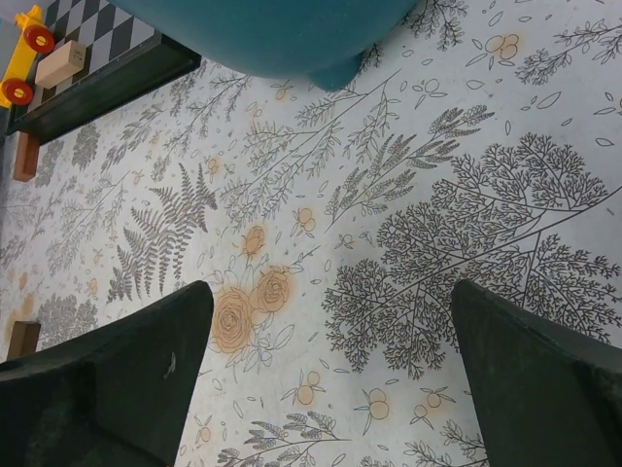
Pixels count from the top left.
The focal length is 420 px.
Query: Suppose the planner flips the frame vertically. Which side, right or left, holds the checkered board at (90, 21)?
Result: Left
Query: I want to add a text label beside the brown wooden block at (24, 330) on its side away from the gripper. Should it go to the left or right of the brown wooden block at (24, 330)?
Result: Left
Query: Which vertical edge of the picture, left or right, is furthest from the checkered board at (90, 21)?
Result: Right
